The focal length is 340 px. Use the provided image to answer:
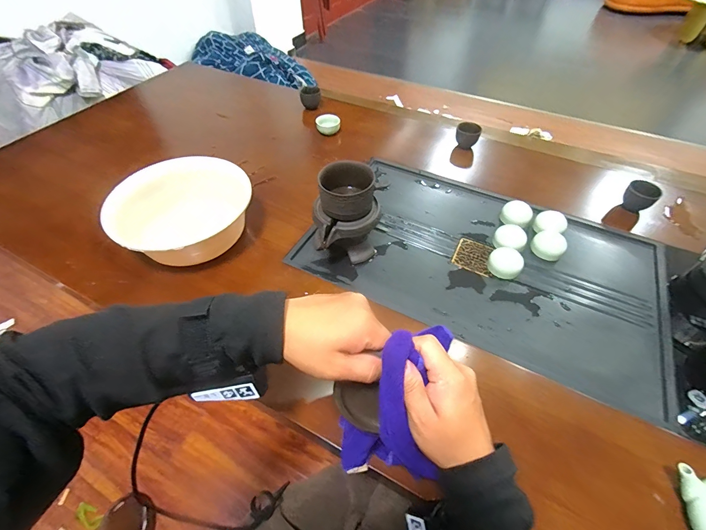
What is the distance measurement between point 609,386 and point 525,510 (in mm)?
292

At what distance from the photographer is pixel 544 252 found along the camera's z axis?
0.593 meters

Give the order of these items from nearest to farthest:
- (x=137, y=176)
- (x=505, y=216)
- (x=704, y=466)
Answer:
(x=704, y=466)
(x=137, y=176)
(x=505, y=216)

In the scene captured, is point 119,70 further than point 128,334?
Yes

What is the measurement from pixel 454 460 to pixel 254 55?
2.112 m

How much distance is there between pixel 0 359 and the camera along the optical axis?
0.795ft

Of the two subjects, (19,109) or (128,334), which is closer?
(128,334)

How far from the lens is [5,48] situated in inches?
45.12

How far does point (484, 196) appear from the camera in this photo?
72.1 centimetres

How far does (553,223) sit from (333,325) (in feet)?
1.749

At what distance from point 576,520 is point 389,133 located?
84.4cm

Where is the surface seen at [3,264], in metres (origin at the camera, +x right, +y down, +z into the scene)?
(-1.561, -0.001, 1.506)

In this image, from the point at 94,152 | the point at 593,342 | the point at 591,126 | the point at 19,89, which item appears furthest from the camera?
the point at 591,126

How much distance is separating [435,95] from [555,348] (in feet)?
7.380

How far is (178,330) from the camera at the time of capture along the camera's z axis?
0.272m

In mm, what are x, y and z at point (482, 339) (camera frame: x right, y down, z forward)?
(197, 113, 506)

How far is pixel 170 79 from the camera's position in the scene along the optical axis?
0.999m

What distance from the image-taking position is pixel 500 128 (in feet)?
6.801

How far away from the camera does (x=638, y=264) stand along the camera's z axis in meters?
0.590

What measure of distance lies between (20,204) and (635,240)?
3.895 ft

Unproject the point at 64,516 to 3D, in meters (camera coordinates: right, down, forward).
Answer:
(-0.762, 0.664, 0.887)

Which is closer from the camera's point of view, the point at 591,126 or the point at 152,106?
the point at 152,106

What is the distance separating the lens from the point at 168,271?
560mm
